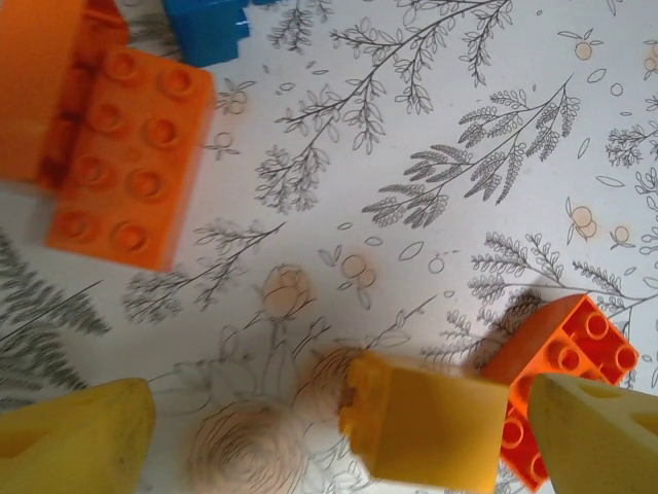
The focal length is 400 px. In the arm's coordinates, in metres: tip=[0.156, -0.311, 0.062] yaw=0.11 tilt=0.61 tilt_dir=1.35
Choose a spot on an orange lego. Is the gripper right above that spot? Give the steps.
Orange lego: at (121, 201)
Going straight down, the gripper lands at: (310, 362)
Error right in the image ≈ -0.058 m
Error up in the image ≈ 0.052 m
Image right, in the arm's axes = (cos(yaw), sin(yaw)) = (cos(0.11), sin(0.11)) = (0.994, 0.110)
Image up, in the arm's axes = (-sin(yaw), cos(yaw)) = (-0.110, 0.994)
Move = error right * image right + error up * image up = -0.058 * (0.994, 0.110) + 0.052 * (-0.110, 0.994) = (-0.063, 0.045) m
Goal = tip + move = (0.156, -0.311) + (-0.063, 0.045) = (0.093, -0.266) m
Length of the move = sqrt((-0.063)^2 + 0.045^2) = 0.077 m
Lined up (within 0.02 m)? 0.077 >= 0.02, so no
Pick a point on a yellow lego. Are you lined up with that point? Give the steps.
Yellow lego: at (422, 426)
Going straight down, the gripper lands at: (310, 362)
Error right in the image ≈ 0.027 m
Error up in the image ≈ -0.014 m
Image right, in the arm's axes = (cos(yaw), sin(yaw)) = (cos(0.11), sin(0.11)) = (0.994, 0.110)
Image up, in the arm's axes = (-sin(yaw), cos(yaw)) = (-0.110, 0.994)
Move = error right * image right + error up * image up = 0.027 * (0.994, 0.110) + (-0.014) * (-0.110, 0.994) = (0.028, -0.011) m
Goal = tip + move = (0.156, -0.311) + (0.028, -0.011) = (0.184, -0.322) m
Length of the move = sqrt(0.028^2 + (-0.011)^2) = 0.030 m
Lined up (within 0.02 m)? 0.030 >= 0.02, so no
